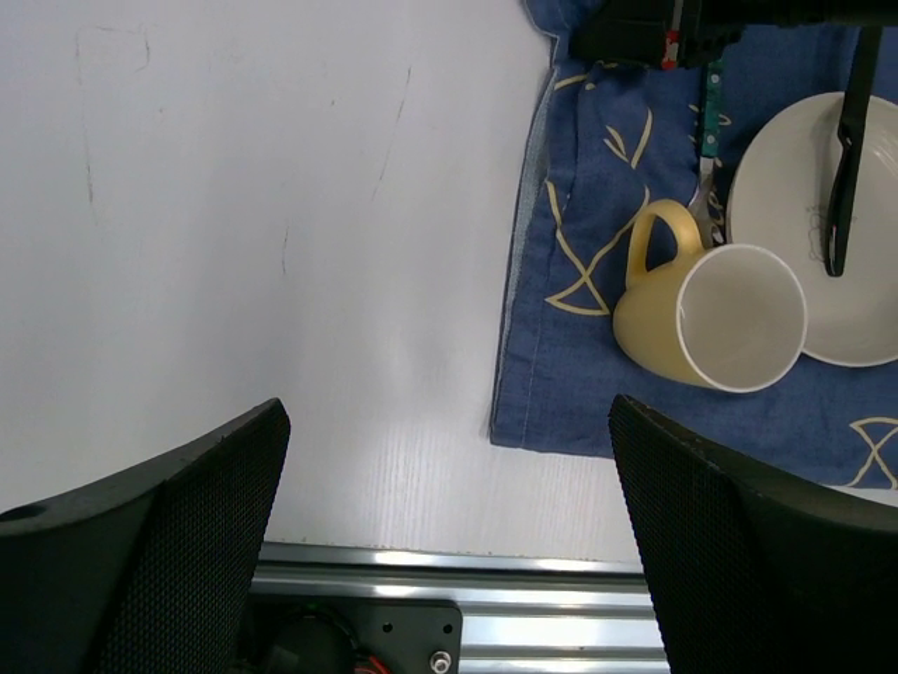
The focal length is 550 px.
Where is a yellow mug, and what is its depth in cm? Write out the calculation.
Location: (716, 319)
Edges: (628, 268), (797, 358)
Size in pixels = sqrt((797 - 628)^2 + (358 - 268)^2) = 191 px
Actual size: about 11.2 cm
Depth = focal length * actual size / size in pixels = 550 * 11.2 / 191 = 32.3 cm
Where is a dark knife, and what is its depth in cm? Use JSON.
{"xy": [852, 122], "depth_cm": 38.2}
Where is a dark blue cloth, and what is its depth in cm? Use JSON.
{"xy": [599, 157], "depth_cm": 37.6}
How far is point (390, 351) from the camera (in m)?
0.36
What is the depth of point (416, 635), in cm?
36.4
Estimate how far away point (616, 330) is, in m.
0.37
